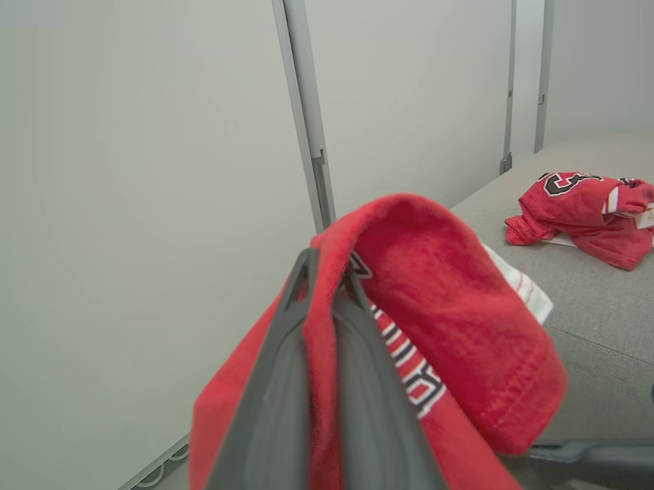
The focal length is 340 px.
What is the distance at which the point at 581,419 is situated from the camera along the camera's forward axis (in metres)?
0.38

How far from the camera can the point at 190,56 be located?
505 mm

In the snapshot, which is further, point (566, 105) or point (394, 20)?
point (566, 105)

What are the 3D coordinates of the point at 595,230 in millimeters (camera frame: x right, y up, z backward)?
(364, 20, -444)

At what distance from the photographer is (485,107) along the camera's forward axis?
4.059 ft

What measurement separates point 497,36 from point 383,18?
0.68 m

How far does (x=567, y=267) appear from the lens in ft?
1.46

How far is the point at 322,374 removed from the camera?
68mm

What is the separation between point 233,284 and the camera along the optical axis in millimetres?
649

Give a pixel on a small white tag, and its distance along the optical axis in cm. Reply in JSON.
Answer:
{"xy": [649, 218], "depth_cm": 40.7}

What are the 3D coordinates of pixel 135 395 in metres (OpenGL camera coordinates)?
(-0.320, -0.251, -0.561)

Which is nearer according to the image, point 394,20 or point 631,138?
point 394,20

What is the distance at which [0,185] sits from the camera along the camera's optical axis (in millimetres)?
389

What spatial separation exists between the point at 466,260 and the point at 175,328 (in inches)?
23.27

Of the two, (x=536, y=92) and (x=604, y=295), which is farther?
(x=536, y=92)

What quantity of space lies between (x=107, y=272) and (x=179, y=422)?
0.33 meters

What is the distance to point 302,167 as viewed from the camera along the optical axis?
706mm

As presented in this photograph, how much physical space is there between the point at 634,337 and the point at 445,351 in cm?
39.4
